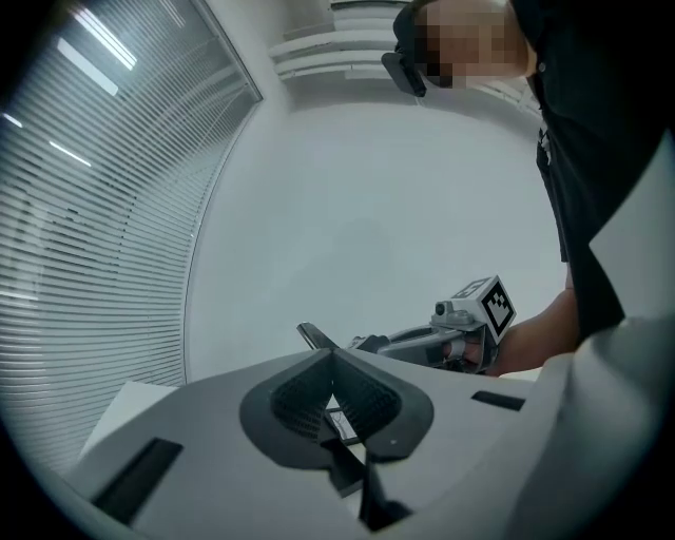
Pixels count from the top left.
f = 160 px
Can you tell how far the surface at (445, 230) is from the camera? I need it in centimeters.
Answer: Approximately 59.2 cm
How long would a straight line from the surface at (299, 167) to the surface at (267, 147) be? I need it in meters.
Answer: Approximately 0.318 m
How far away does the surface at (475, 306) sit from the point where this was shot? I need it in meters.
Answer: Approximately 0.161 m
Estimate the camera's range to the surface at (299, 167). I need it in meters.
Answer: Approximately 0.731 m
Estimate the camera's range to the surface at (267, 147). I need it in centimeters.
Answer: Approximately 78.4 cm
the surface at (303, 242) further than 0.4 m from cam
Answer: Yes
